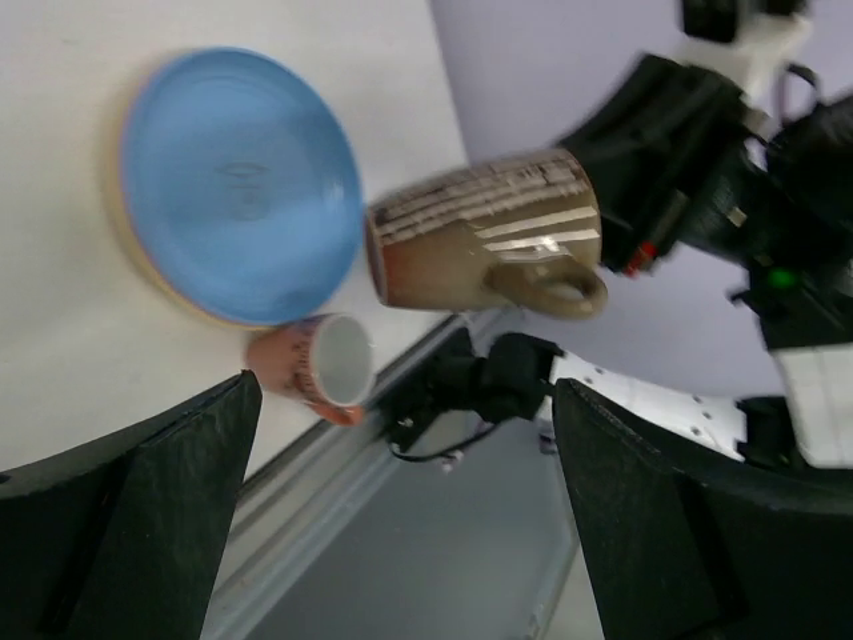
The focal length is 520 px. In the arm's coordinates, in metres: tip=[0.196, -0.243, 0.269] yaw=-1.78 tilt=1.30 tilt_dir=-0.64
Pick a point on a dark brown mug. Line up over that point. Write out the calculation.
Dark brown mug: pixel (484, 236)
Spot straight below the gripper: (30, 397)
Gap right in the picture ≈ 0.045 m
Gap up in the picture ≈ 0.059 m
Picture right, in the arm's axes = (cos(yaw), sin(yaw)) = (cos(-1.78), sin(-1.78)) = (-0.208, -0.978)
Picture up, in the arm's axes = (-sin(yaw), cos(yaw)) = (0.978, -0.208)
Move = gap right * picture right + gap up * picture up = 0.045 * (-0.208, -0.978) + 0.059 * (0.978, -0.208) = (0.048, -0.056) m
Goal = tip + move = (0.196, -0.243) + (0.048, -0.056) = (0.244, -0.299) m
Distance to move = sqrt(0.048^2 + (-0.056)^2) = 0.074 m
Lined up before moving (within 0.02 m)? 0.074 >= 0.02, so no
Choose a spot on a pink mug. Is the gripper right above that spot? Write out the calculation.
Pink mug: pixel (297, 372)
Spot straight below the gripper: (30, 397)
Gap right in the picture ≈ 0.133 m
Gap up in the picture ≈ 0.023 m
Picture right, in the arm's axes = (cos(yaw), sin(yaw)) = (cos(-1.78), sin(-1.78)) = (-0.208, -0.978)
Picture up, in the arm's axes = (-sin(yaw), cos(yaw)) = (0.978, -0.208)
Move = gap right * picture right + gap up * picture up = 0.133 * (-0.208, -0.978) + 0.023 * (0.978, -0.208) = (-0.005, -0.135) m
Goal = tip + move = (0.196, -0.243) + (-0.005, -0.135) = (0.191, -0.378) m
Distance to move = sqrt((-0.005)^2 + (-0.135)^2) = 0.135 m
Lined up (within 0.02 m)? 0.135 >= 0.02, so no
